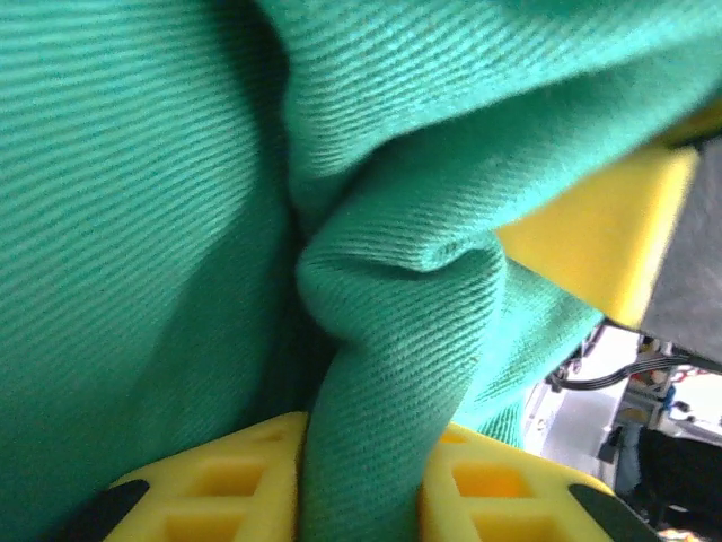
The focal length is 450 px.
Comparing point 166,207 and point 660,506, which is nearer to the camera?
point 166,207

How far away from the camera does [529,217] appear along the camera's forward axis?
9.4 centimetres

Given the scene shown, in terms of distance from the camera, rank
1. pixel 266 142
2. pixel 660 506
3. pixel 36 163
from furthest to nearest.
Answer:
pixel 660 506 > pixel 266 142 > pixel 36 163

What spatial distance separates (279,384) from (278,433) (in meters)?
0.021

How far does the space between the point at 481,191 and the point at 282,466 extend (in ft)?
0.173

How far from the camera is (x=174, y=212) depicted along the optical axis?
67 millimetres

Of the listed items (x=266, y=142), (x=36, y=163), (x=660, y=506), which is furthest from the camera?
(x=660, y=506)

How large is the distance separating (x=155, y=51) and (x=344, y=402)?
0.193 feet

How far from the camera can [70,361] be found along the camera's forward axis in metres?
0.064

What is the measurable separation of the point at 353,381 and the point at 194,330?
3.0 centimetres

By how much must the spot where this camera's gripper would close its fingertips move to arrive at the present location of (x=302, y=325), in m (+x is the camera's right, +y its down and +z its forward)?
(-0.012, -0.023, 0.006)

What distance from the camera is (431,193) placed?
0.070 m

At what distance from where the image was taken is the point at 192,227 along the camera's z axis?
70 millimetres

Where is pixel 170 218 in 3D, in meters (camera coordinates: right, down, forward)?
(-0.028, -0.009, 0.067)

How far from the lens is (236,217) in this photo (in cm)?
7.7

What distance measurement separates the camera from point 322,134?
0.069 m

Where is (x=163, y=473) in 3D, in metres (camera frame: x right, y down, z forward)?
(-0.029, 0.030, 0.067)

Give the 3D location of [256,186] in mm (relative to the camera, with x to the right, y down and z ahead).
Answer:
(-17, -15, 78)

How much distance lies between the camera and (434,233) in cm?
6.9

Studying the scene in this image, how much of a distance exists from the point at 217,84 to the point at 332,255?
1.27 inches

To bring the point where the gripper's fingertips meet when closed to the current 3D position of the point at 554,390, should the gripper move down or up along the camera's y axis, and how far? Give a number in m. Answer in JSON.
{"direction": "down", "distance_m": 0.063}

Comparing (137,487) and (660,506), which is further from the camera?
(660,506)

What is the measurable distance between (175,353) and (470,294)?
5.2 centimetres

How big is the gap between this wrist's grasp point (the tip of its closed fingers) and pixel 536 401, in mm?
306

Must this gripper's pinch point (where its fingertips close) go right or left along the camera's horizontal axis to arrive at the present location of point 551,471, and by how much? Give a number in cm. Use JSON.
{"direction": "right", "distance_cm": 2.9}

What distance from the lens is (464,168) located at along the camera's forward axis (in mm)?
69

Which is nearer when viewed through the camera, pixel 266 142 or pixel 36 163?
pixel 36 163
